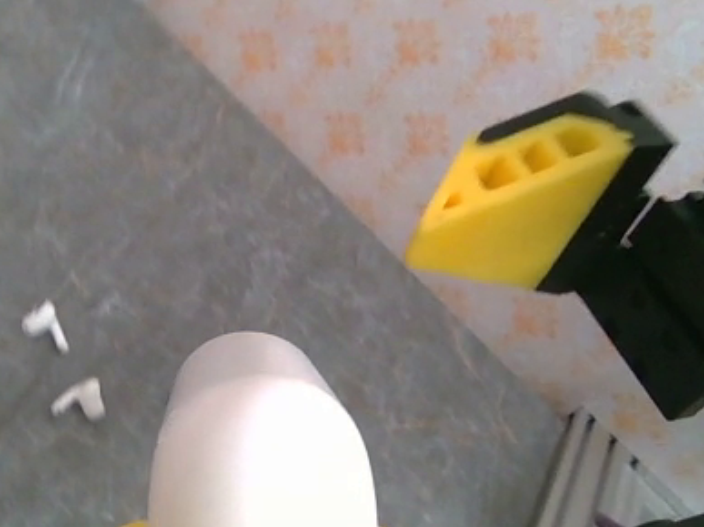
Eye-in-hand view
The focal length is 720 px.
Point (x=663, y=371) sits 22.2 cm from the camera.
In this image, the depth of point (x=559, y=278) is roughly 23.8 cm.
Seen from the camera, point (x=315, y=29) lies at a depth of 79.0 cm.
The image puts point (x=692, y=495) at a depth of 77.1 cm.
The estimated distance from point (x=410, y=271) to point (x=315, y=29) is 28.2 cm.
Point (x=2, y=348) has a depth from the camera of 39.3 cm.
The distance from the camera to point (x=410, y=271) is 76.4 cm.
